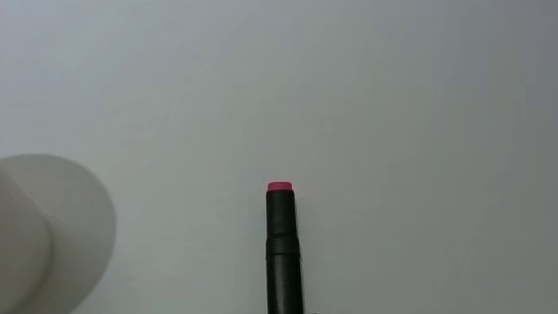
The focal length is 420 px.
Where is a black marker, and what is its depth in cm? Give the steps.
Position in the image: (281, 268)
Opposite edges: (267, 297), (302, 295)
Apparent size = sqrt((302 - 267)^2 + (297 - 295)^2) = 35 px
True size ≈ 1.4 cm
Distance from the camera = focal length * true size / apparent size = 420 * 1.4 / 35 = 16.8 cm
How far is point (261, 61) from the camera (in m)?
0.275
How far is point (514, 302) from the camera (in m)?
0.222
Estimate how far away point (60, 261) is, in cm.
21.7
